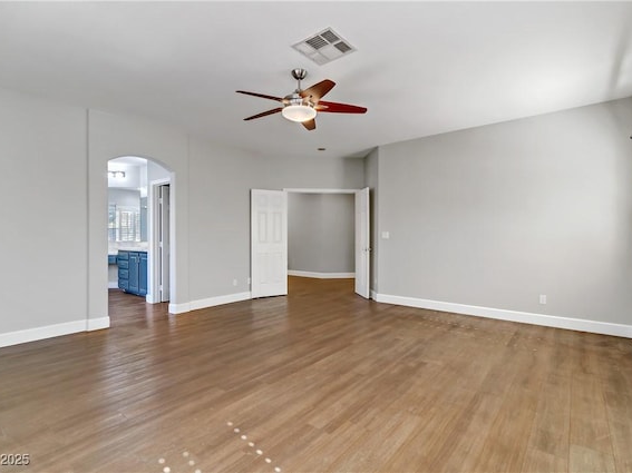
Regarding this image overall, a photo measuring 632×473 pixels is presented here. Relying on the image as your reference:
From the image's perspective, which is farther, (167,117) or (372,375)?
(167,117)

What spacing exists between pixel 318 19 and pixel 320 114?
2053mm

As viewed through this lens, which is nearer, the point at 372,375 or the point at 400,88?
the point at 372,375

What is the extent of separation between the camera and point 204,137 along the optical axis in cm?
581

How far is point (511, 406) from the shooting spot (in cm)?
252

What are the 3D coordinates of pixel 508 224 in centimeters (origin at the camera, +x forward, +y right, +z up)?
(488, 275, 17)

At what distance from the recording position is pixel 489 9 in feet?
7.88

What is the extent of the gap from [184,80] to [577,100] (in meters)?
4.53

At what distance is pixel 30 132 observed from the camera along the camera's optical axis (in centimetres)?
405

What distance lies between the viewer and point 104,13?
2.52m

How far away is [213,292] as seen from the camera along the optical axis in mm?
6082

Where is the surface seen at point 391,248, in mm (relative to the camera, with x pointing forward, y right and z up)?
(6113, 1345, -218)

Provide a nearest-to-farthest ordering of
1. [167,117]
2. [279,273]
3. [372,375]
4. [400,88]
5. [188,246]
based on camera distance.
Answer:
[372,375]
[400,88]
[167,117]
[188,246]
[279,273]

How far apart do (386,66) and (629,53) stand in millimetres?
2113

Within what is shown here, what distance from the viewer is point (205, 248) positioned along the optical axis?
597 cm

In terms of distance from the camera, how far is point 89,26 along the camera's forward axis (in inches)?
105

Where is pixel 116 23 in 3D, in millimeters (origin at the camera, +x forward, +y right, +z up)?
(2640, -1498, 1600)

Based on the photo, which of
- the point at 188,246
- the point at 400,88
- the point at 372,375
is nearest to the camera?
the point at 372,375

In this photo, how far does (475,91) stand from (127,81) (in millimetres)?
3741

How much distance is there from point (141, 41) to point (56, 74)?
131 centimetres

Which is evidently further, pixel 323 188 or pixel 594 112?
pixel 323 188

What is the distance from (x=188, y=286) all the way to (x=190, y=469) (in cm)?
406

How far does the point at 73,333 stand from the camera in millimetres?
4354
